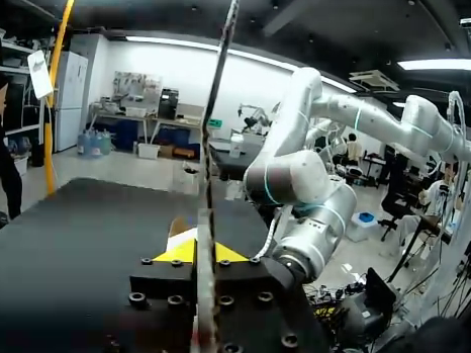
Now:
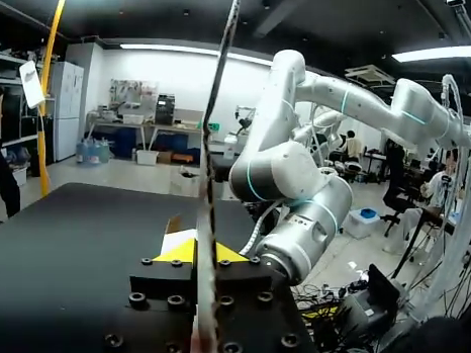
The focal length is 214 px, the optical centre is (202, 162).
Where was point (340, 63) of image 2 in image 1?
[345, 66]
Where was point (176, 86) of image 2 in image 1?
[180, 80]
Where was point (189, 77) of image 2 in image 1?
[193, 72]
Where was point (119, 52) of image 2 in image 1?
[125, 44]
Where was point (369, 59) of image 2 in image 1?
[374, 64]
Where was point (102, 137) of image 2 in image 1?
[104, 128]
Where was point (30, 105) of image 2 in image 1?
[38, 96]
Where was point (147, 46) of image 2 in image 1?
[153, 39]
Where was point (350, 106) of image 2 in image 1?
[363, 122]
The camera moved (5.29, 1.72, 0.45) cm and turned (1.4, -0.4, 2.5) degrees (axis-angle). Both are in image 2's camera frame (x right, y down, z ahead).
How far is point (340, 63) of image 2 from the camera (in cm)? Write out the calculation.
Same point in image 1: (345, 66)
Lens distortion: too large to triangulate
Depth by eye ≈ 435.5 cm
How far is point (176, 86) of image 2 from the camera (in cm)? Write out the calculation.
Same point in image 1: (180, 80)
Lens distortion: too large to triangulate
Depth by eye ≈ 465.4 cm
